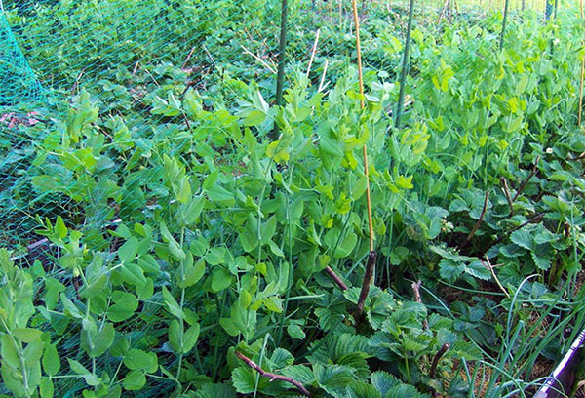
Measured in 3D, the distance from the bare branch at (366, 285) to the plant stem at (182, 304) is 0.43 m.
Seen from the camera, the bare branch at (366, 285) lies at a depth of 1.92 m.
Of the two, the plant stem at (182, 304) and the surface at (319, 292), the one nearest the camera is the plant stem at (182, 304).
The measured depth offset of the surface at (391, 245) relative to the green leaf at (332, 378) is 0.61 m.
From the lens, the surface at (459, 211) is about 2.47 m away.
